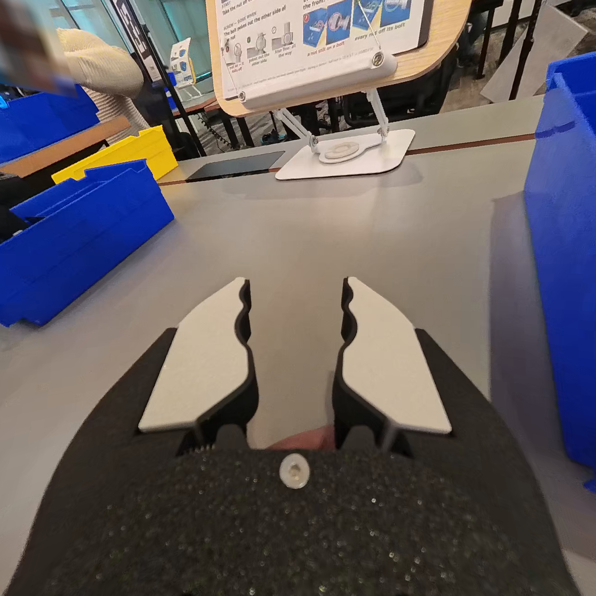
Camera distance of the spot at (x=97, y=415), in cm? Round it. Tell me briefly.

Its depth is about 6 centimetres.

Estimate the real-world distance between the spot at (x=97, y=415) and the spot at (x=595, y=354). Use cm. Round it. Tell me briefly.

Best guess: 18 centimetres.

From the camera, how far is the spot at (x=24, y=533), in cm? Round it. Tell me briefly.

It's about 17 centimetres away.

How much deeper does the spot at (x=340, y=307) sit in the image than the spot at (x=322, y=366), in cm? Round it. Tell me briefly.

About 3 centimetres.

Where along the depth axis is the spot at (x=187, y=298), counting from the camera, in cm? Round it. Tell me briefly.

The depth is 29 centimetres.

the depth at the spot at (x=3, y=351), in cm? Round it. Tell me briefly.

The camera is 32 centimetres from the spot at (x=3, y=351).

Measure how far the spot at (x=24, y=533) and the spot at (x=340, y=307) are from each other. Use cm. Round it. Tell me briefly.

Roughly 27 centimetres.

